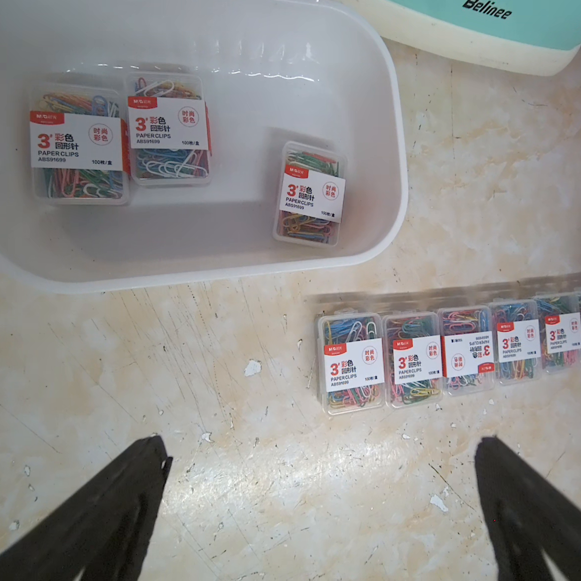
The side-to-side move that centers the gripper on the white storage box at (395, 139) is 5.7 centimetres to the right.
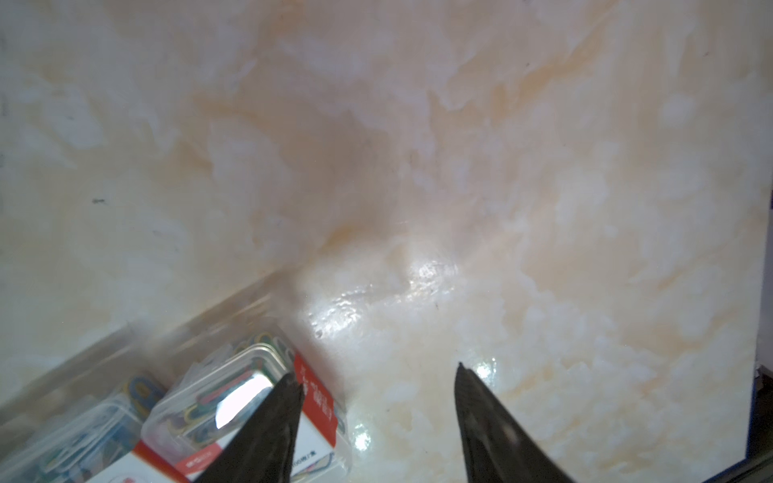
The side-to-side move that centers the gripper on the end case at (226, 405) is 5.7 centimetres to the left.
